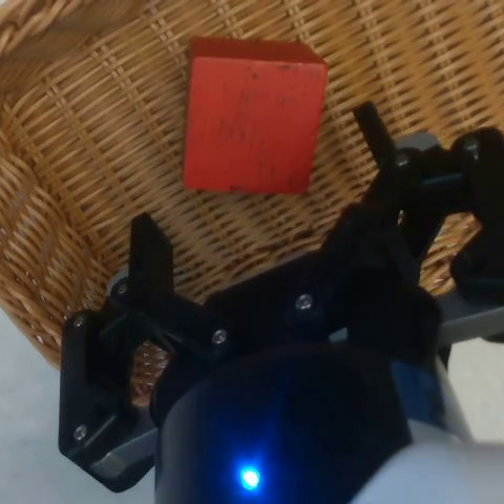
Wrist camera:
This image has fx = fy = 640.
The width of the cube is 5 centimeters.
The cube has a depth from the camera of 24 centimeters.
